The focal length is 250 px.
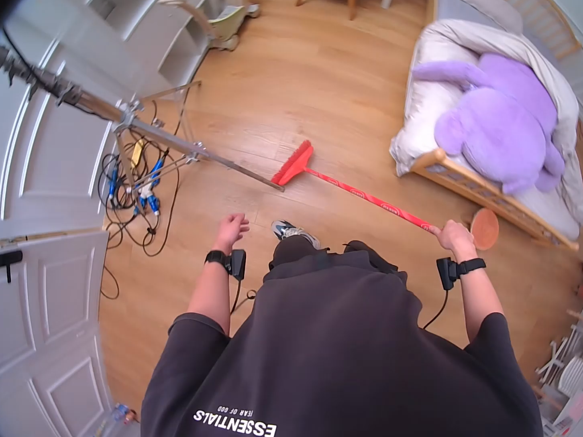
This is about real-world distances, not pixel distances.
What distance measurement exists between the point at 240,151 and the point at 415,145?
101.6 centimetres

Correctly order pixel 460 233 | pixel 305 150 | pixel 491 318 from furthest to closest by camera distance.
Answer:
pixel 305 150 → pixel 460 233 → pixel 491 318

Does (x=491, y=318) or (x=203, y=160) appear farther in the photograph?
(x=203, y=160)

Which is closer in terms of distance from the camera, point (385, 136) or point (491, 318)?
point (491, 318)

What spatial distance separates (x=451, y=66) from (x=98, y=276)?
265.4cm

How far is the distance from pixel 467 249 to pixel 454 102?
0.95 m

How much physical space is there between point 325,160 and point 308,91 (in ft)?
1.59

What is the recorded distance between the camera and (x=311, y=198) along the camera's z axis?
4.797ft

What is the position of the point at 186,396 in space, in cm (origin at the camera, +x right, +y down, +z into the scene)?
(-12.5, 19.5, 20.7)

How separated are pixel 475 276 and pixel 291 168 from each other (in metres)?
1.07

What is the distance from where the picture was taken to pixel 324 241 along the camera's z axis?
53.95 inches

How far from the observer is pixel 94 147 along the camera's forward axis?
1.20 meters

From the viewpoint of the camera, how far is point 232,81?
1464mm

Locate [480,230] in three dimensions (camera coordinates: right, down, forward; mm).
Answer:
(1204, 59, 1246)

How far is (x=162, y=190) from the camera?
1.46 meters

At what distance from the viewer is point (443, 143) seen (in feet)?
3.05

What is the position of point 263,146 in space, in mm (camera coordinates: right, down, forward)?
(-173, -437, 1462)

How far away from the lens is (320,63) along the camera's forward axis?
1422mm

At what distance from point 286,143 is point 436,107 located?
0.87m

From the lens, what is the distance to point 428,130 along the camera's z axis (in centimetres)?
99.4

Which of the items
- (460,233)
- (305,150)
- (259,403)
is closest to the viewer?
(259,403)

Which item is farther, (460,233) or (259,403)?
(460,233)

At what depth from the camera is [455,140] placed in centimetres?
88.7
